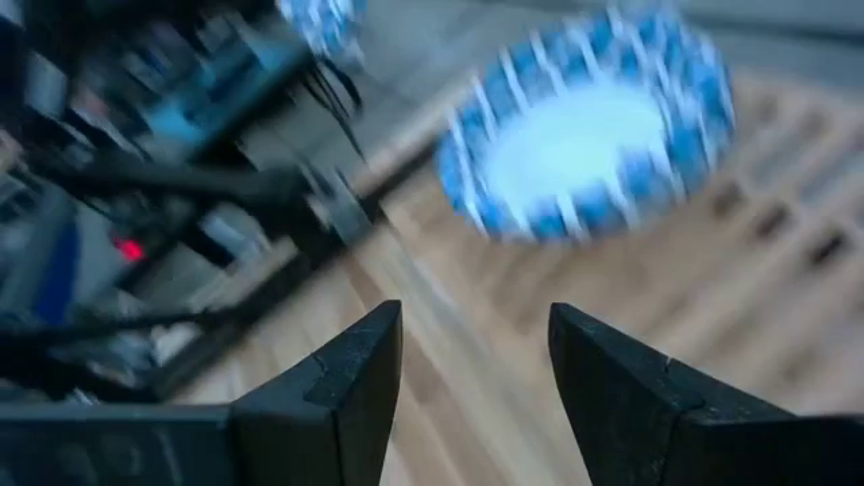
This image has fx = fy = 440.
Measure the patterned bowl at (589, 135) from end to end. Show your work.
Real size ~ 17.6 cm
Endpoints: (439, 169), (729, 87)
Apparent size = sqrt((729 - 439)**2 + (169 - 87)**2) = 301 px
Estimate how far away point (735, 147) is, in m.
0.46
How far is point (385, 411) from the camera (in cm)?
8.8
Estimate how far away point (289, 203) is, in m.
0.59
